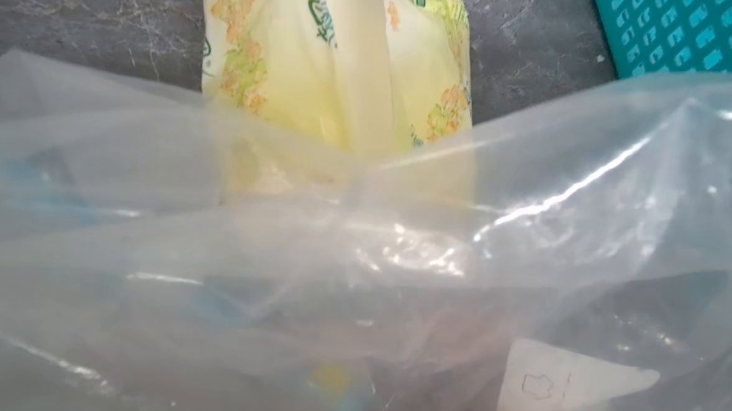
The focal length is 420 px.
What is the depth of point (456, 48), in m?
0.18
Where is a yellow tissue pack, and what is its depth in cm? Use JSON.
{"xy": [337, 44], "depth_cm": 14.0}
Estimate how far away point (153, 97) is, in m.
0.15
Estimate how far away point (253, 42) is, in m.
0.14
